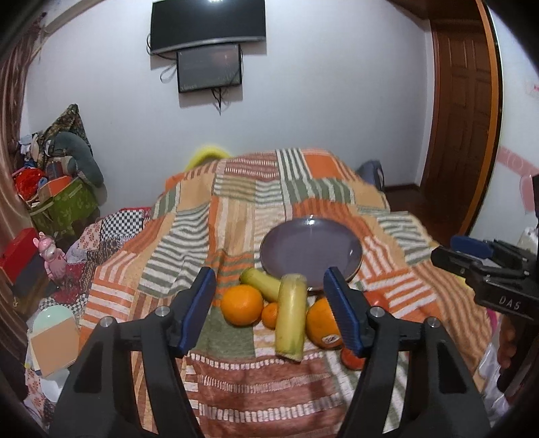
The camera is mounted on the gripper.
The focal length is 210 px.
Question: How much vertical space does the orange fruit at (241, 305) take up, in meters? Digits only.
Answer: 0.027

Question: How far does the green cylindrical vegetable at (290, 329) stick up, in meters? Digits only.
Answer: 0.053

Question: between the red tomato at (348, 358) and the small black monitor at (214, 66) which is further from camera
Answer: small black monitor

